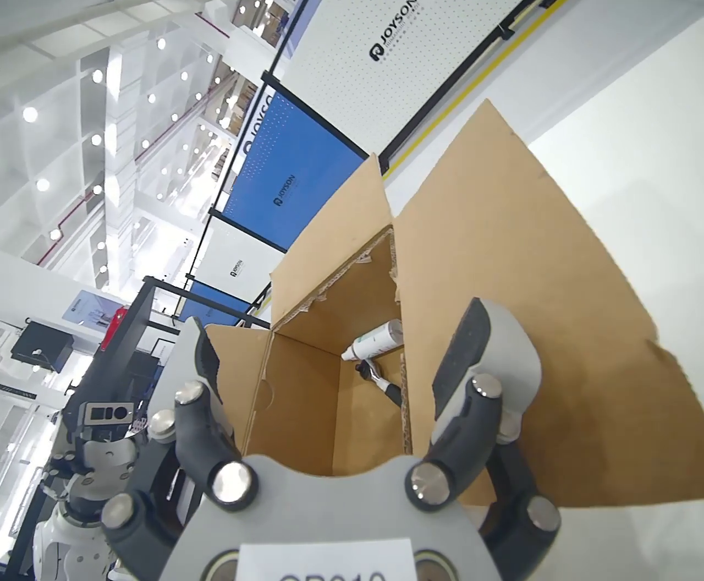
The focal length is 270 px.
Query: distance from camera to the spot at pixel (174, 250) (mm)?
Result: Its depth is about 5144 mm.
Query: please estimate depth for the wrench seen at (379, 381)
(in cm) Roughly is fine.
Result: It's roughly 39 cm from the lens.
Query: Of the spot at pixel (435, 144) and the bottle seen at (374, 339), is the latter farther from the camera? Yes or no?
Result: no
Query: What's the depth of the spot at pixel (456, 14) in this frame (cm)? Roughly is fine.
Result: It's 150 cm away.
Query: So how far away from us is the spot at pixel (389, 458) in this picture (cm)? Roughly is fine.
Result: Its depth is about 34 cm.
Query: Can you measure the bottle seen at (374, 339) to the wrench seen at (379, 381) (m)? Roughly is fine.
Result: About 0.06 m.
